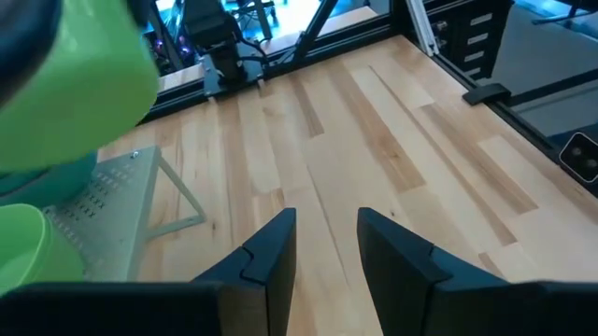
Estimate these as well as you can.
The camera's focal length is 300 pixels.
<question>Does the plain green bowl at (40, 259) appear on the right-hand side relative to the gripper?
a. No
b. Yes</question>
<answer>a</answer>
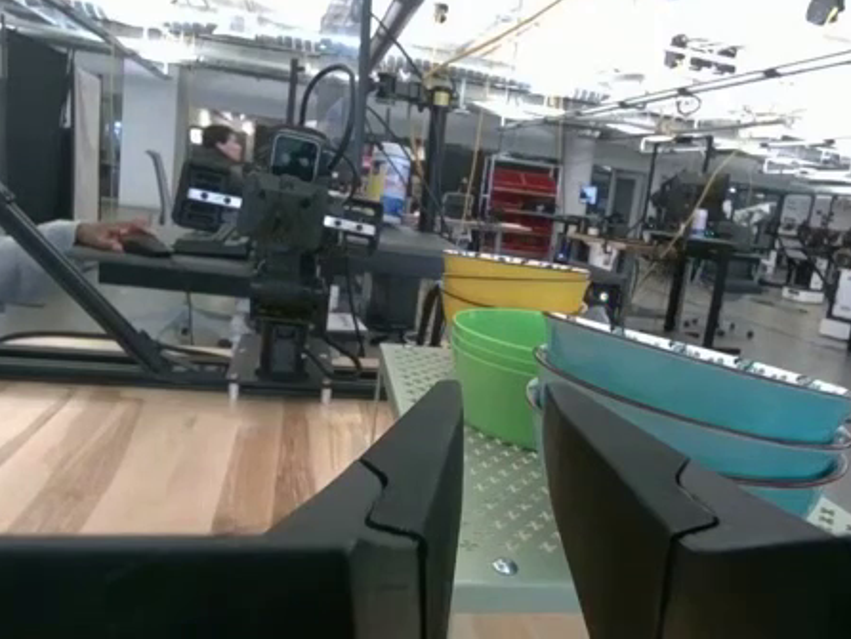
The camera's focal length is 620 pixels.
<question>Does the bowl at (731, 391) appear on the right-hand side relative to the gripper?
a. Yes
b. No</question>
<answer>a</answer>
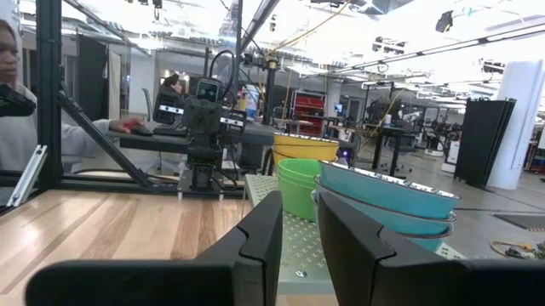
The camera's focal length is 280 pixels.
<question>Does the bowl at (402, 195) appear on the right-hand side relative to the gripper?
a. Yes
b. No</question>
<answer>a</answer>
